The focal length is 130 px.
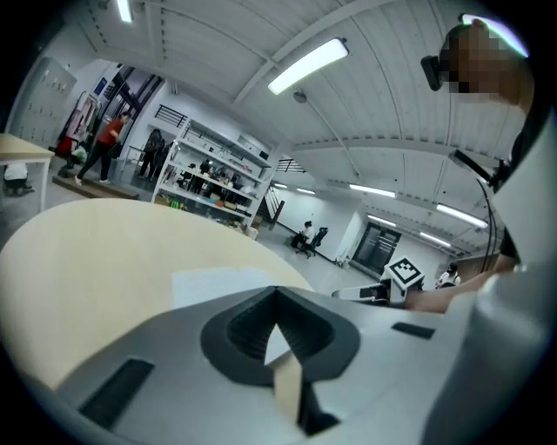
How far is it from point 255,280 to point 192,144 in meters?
2.491

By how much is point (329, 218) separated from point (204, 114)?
889.8cm

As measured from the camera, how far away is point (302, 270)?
318.7 cm

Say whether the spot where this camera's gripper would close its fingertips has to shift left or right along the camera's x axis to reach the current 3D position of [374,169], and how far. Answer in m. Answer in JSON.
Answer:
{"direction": "right", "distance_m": 2.354}

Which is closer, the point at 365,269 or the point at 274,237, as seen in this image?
the point at 274,237

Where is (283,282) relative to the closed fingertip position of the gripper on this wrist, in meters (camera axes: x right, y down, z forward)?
(0.014, 0.180, 0.373)

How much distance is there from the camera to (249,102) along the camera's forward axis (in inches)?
88.30

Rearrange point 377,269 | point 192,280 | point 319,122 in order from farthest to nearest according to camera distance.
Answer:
point 377,269 → point 319,122 → point 192,280

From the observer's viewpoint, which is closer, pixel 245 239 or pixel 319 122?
pixel 245 239

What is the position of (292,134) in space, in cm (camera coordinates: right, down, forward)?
(38.6, -224.7, 294.3)

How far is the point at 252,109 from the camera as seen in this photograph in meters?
2.488

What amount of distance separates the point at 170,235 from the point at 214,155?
220.2 centimetres

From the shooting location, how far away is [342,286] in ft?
10.354

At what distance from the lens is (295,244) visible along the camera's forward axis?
4.407 m

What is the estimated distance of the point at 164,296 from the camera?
0.641ft

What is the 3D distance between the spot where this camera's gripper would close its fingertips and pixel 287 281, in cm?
45.1

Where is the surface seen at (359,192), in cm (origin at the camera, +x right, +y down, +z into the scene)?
(286.4, -107.7, 414.3)

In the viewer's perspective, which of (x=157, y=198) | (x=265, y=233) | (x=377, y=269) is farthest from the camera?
(x=377, y=269)

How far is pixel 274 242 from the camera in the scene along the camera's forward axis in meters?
4.399

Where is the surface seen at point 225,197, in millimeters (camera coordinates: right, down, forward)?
(-1388, -681, 3367)

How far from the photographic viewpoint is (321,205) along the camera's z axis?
5605 mm

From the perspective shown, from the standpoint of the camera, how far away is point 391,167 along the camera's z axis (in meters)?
2.198

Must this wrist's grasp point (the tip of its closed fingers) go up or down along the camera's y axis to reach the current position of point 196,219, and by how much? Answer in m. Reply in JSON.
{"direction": "up", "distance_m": 0.075}

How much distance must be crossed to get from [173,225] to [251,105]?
10.545 feet

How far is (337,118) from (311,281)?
333.4cm

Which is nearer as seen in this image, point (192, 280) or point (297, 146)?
point (192, 280)

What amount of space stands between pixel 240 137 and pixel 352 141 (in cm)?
775.0
